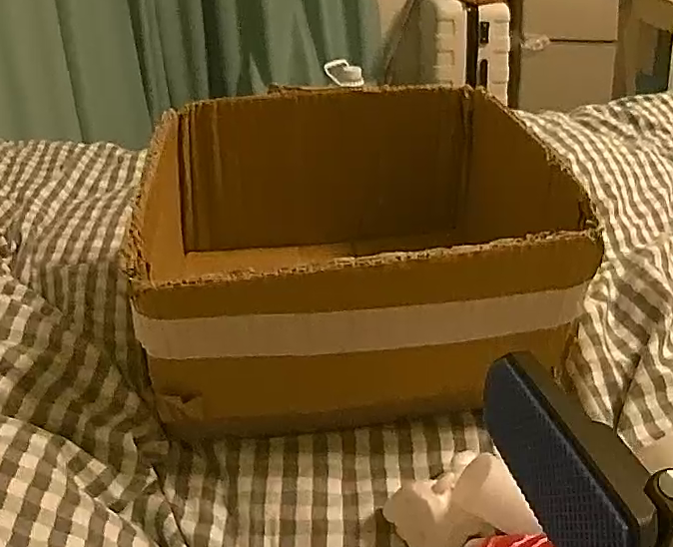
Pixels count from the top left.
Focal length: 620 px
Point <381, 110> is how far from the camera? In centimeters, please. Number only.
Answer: 51.2
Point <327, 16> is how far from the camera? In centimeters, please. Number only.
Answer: 221.2
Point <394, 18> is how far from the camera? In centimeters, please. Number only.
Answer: 229.3
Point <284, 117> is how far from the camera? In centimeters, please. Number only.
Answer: 50.2
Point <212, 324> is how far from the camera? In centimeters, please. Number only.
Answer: 31.5
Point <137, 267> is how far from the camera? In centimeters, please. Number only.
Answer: 31.0
